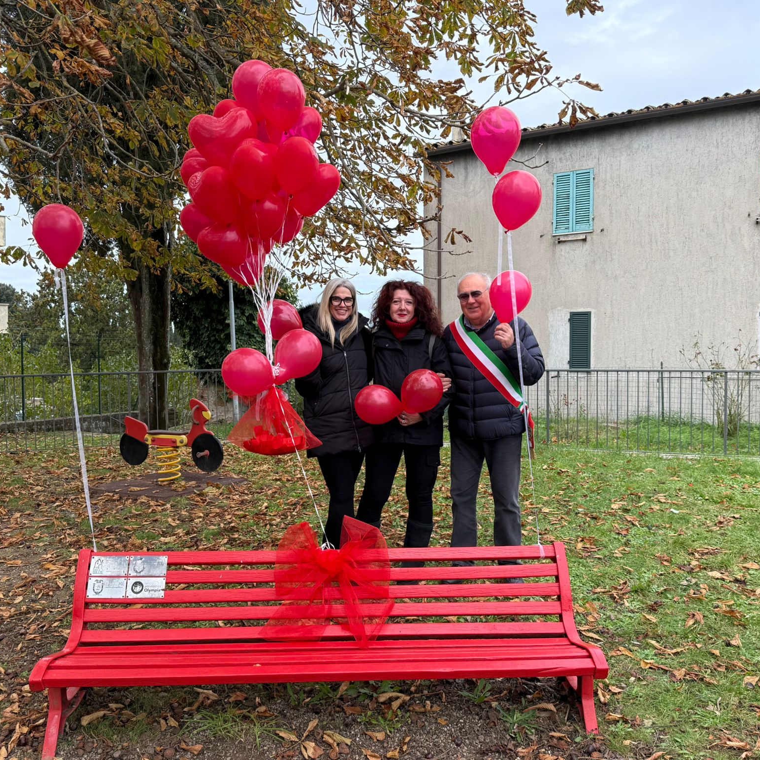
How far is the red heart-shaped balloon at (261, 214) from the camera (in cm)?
332.8
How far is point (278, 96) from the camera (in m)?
3.166
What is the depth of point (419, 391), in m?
3.488
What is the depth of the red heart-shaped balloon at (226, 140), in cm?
322.9
